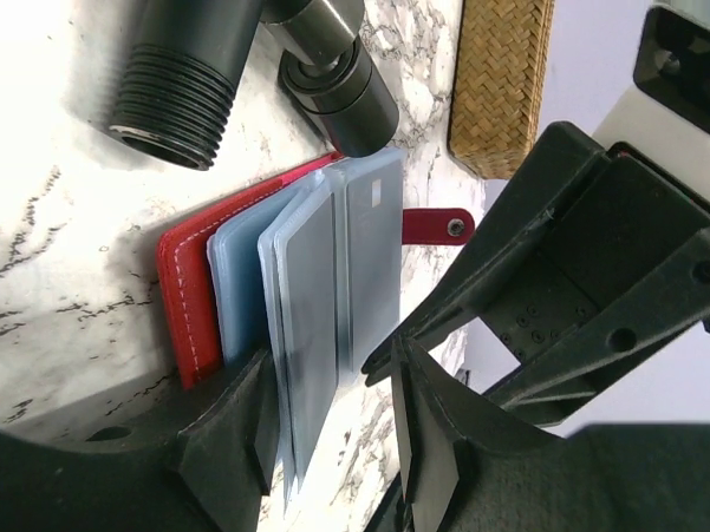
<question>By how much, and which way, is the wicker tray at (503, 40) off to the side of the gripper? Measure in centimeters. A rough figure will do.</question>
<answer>12 cm right.</answer>
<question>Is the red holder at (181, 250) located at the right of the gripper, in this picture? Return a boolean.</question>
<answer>False</answer>
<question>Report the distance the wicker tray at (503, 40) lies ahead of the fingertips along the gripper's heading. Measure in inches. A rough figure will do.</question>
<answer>12 in.</answer>
